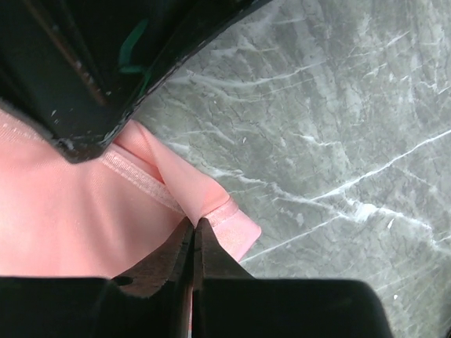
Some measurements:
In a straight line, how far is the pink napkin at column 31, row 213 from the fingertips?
Distance is 0.071 metres.
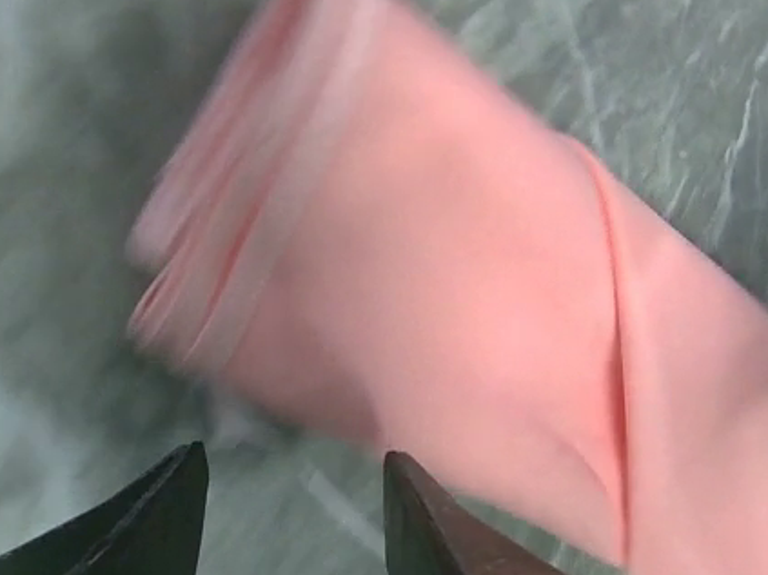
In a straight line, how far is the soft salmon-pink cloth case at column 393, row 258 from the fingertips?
Distance is 0.051 metres.
